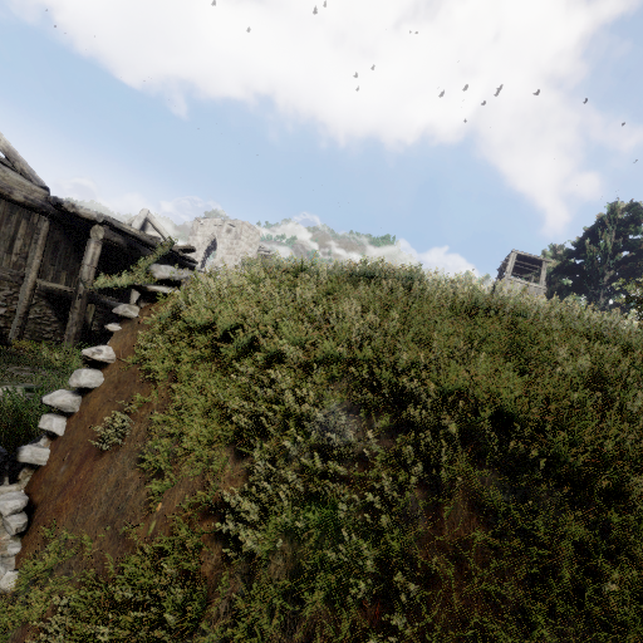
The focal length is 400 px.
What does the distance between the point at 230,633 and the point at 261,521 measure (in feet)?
1.63

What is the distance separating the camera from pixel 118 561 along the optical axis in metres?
2.51

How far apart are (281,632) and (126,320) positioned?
3.36 meters

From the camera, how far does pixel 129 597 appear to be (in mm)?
1997

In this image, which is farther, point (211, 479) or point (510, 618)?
point (211, 479)

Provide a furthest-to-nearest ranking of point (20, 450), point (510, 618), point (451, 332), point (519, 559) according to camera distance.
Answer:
point (20, 450) → point (451, 332) → point (519, 559) → point (510, 618)

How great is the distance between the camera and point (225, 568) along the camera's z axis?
2.07m

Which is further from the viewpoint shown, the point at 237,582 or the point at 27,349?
the point at 27,349

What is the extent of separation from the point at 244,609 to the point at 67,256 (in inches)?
655

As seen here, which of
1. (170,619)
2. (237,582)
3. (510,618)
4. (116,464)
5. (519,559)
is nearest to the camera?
(510,618)

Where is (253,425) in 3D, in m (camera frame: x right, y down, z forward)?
(-0.44, 0.68, 2.61)

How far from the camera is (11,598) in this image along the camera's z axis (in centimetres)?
274

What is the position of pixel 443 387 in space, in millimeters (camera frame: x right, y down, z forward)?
(705, 382, 2234)

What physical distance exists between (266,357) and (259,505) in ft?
3.59

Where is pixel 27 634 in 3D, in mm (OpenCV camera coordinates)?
(-1865, 2000, 2545)

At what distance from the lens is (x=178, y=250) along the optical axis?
53.5 feet

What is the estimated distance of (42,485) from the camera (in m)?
3.81

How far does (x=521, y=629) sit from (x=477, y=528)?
0.41 meters

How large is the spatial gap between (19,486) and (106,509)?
1.37 metres

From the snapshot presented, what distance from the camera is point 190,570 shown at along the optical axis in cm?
212

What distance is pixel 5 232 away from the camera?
532 inches

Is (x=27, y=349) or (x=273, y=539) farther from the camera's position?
(x=27, y=349)

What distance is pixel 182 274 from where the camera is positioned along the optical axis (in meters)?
4.49
